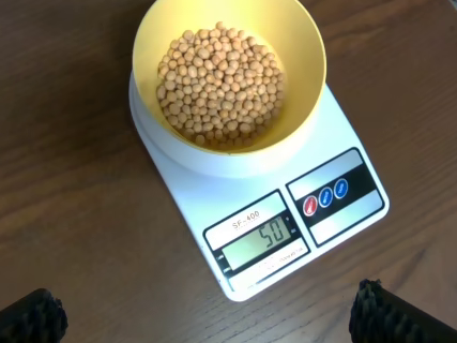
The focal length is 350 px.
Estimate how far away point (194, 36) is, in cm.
25.1
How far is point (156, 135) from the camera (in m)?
0.23
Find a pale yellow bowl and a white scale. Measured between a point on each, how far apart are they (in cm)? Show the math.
Pale yellow bowl: pixel (265, 13), depth: about 23.7 cm
White scale: pixel (268, 220), depth: about 26.3 cm
Gap across the image: about 14.4 cm
Depth gap = 26.3 - 23.7 = 2.6 cm
Total distance = sqrt(gap across the image^2 + depth gap^2) = sqrt(14.4^2 + 2.6^2) = 14.6 cm
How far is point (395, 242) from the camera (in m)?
0.29
